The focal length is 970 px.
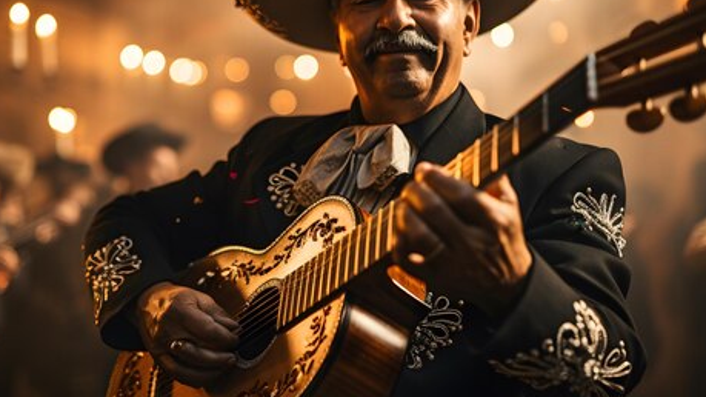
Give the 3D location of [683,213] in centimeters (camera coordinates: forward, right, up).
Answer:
(319, 107, -5)

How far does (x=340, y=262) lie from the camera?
135cm

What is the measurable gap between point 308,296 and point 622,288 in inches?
18.0

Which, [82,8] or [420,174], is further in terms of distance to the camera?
[82,8]

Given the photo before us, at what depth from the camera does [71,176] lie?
13.6 feet

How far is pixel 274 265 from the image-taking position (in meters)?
1.55

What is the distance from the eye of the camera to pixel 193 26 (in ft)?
14.5

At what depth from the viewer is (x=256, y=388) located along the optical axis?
1422 mm

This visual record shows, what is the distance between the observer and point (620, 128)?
336 centimetres

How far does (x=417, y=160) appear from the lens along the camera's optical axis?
1640 millimetres

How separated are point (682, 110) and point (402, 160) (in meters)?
0.56

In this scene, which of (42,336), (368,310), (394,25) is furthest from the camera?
(42,336)

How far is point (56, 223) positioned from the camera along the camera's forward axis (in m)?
4.06

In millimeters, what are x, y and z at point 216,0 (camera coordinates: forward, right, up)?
(4444, -630, 910)

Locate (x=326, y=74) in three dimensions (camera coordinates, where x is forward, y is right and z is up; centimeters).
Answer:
(419, -11, 54)

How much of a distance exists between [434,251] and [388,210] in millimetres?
156

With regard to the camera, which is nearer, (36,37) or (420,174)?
(420,174)

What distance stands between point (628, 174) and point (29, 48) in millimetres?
2613

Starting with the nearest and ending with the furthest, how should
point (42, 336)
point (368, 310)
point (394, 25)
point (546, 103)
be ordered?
point (546, 103) < point (368, 310) < point (394, 25) < point (42, 336)

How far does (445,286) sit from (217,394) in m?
0.49

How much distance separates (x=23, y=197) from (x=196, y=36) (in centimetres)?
107

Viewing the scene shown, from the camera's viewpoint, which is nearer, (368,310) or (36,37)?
(368,310)

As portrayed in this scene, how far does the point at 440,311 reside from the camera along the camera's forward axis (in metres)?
1.50
